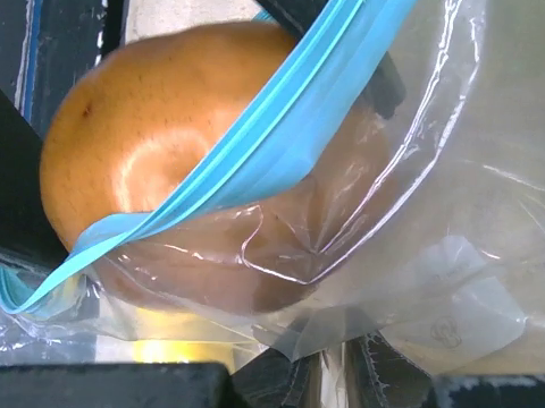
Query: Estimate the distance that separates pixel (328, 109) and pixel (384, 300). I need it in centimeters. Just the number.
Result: 9.9
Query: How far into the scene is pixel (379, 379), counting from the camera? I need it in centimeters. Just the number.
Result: 8.2
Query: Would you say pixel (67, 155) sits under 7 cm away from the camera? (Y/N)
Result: N
